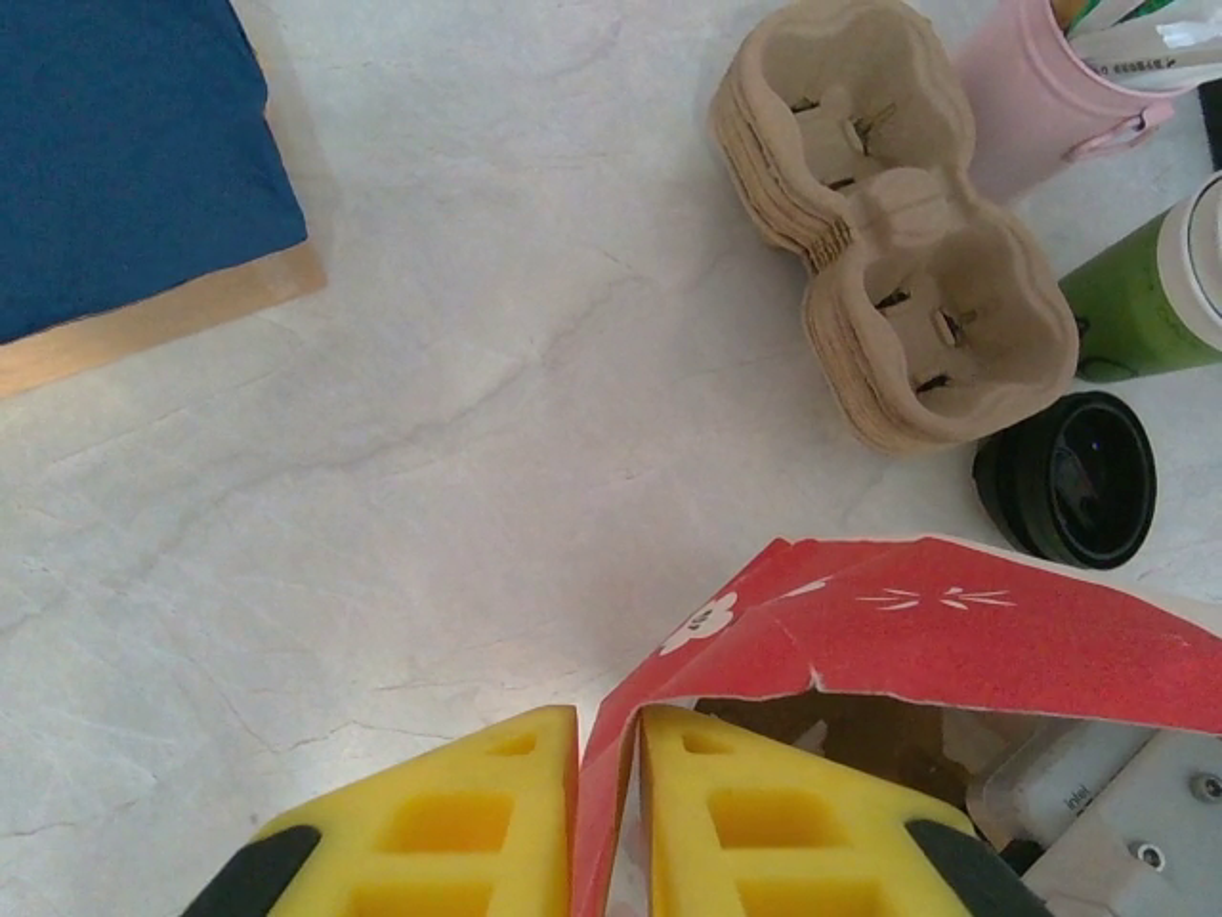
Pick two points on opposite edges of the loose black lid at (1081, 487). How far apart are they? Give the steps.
Physical size ≈ 9.2 cm
Edges: (1000, 532), (1150, 449)
Size in pixels = √((1150 - 1000)² + (532 - 449)²) = 171 px
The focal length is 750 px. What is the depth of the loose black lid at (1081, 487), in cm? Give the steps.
Depth = focal length × physical size / size in pixels = 750 × 9.2 / 171 = 40.4 cm
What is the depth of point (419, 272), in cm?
37.3
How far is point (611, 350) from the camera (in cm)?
38.5
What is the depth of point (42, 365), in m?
0.314
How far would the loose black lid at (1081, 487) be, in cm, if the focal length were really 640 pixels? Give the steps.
Depth = focal length × physical size / size in pixels = 640 × 9.2 / 171 = 34.4 cm
